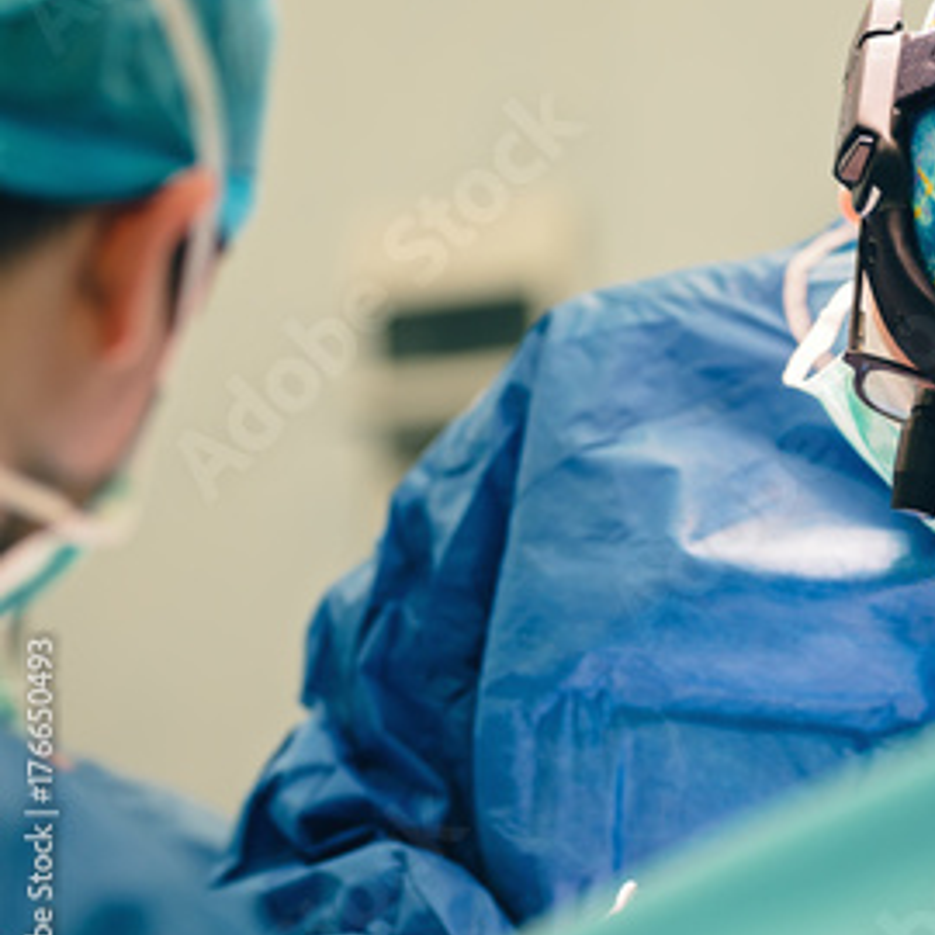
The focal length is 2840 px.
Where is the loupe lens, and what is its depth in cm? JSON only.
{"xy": [926, 455], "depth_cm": 117.0}
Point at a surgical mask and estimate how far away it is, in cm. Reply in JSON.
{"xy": [888, 431], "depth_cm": 126.1}
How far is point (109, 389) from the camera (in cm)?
90.2
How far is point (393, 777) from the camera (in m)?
1.308
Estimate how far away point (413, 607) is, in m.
1.323
